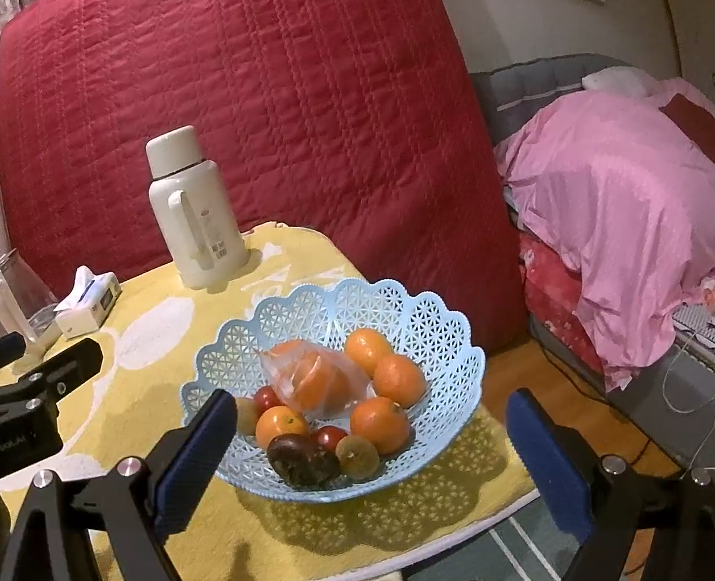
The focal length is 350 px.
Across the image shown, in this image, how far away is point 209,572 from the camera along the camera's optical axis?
5.99 inches

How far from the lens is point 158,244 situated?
0.933 metres

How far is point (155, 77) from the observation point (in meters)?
0.810

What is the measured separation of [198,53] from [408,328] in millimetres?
1088

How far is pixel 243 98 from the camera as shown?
90.3cm

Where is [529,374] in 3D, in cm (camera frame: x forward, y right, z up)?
(111.2, 60.8, -29.9)

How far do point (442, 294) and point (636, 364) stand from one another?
2.189 ft

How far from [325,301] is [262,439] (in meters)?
0.151

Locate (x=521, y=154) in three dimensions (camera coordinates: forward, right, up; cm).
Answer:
(119.8, 64.3, 54.1)

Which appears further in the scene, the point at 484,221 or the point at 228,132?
the point at 484,221

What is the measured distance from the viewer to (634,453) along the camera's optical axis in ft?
2.298

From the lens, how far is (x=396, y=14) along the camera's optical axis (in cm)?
92.7

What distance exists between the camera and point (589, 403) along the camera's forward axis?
36.05 inches

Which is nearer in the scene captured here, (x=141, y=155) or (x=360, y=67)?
(x=141, y=155)

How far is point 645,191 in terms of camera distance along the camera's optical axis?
0.643 metres

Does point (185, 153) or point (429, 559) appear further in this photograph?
point (185, 153)

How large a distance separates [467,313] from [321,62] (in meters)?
0.978

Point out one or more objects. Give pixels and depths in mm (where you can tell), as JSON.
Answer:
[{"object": "pink-covered bed", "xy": [628, 198], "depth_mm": 688}, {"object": "clear plastic bag", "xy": [310, 380]}, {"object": "dark purple fruit", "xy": [301, 459], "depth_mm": 177}, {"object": "light blue lattice basket", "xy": [429, 323], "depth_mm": 286}]
